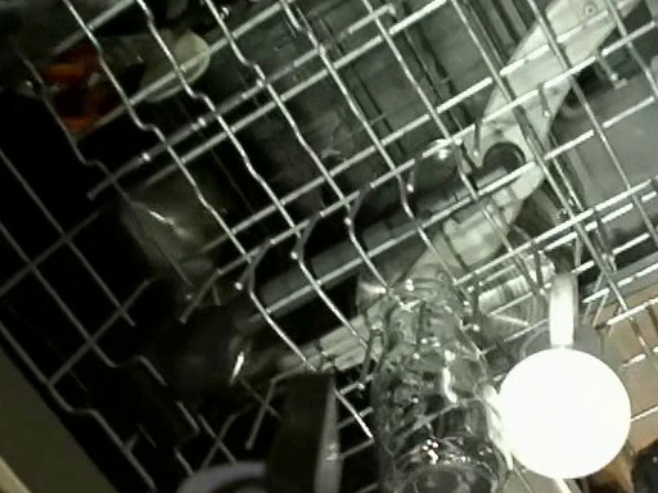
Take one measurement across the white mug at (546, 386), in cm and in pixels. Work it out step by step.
Physical span: about 7.0 cm
Endpoints: (497, 410), (601, 361)
Span in pixels = sqrt((601 - 497)^2 + (410 - 361)^2) = 115 px
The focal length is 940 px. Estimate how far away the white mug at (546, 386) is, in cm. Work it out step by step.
Depth = focal length * physical span / span in pixels = 940 * 7.0 / 115 = 57.2 cm
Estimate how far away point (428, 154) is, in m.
0.617
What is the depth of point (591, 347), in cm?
57.6
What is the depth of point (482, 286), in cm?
64.4
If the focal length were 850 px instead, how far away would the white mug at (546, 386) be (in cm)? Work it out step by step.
Depth = focal length * physical span / span in pixels = 850 * 7.0 / 115 = 51.7 cm
